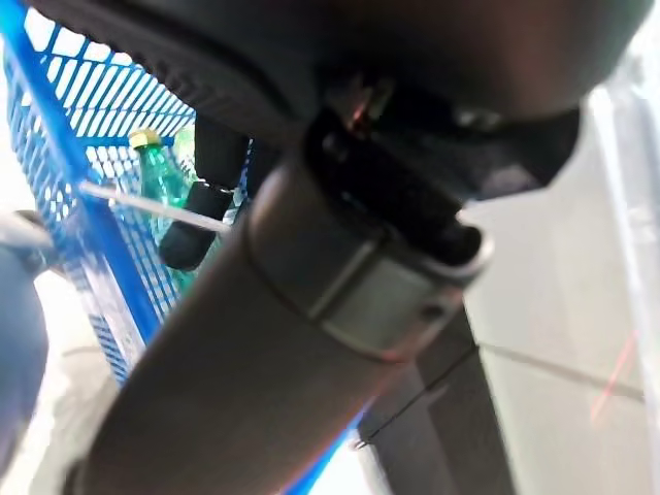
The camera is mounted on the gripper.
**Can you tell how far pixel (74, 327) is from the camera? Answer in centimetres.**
Somewhere near 42.1cm.

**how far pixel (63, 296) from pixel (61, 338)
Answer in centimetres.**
About 5.8cm.

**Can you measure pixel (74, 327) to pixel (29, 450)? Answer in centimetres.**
About 17.0cm.

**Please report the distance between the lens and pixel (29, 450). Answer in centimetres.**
Depth: 40.0cm.

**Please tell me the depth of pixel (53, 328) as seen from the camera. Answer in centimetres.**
That's 41.4cm.

